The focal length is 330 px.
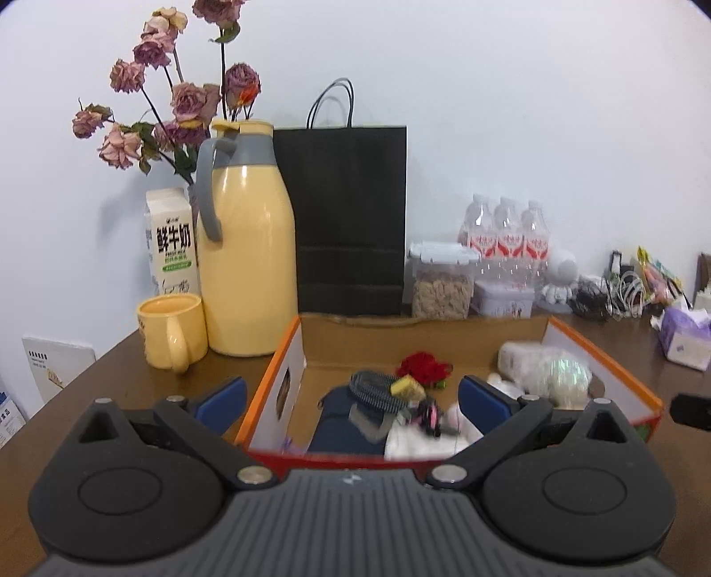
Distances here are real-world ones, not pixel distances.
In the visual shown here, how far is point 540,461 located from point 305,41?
2.386 ft

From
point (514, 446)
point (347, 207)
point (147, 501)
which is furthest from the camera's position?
point (347, 207)

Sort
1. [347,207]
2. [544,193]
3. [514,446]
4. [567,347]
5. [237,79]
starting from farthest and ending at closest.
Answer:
1. [544,193]
2. [347,207]
3. [237,79]
4. [567,347]
5. [514,446]

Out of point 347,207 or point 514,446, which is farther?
point 347,207

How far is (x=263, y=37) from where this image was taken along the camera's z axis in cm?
51.0

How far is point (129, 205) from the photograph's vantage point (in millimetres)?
609

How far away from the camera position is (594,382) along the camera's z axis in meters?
0.270

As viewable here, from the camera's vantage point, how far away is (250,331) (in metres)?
0.416

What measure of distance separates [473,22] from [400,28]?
0.167 metres

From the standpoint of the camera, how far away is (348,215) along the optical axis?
51.8cm

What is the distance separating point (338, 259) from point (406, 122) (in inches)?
11.99

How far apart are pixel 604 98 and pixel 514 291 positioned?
57.7 centimetres

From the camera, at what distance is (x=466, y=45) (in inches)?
20.15

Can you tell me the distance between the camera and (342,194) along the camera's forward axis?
1.674 ft

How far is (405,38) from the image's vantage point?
0.513 meters

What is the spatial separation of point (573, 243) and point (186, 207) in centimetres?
78.8

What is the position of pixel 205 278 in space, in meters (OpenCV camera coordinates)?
(-0.195, -0.025, 0.406)

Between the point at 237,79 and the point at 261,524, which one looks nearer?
the point at 261,524

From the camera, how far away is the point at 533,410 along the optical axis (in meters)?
0.084

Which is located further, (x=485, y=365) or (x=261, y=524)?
(x=485, y=365)

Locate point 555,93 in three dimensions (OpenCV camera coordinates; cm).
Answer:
(45.0, -45.2, 53.4)

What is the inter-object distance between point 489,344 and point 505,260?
0.273m

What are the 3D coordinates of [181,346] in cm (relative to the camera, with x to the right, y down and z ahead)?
(-19.6, 5.6, 33.9)
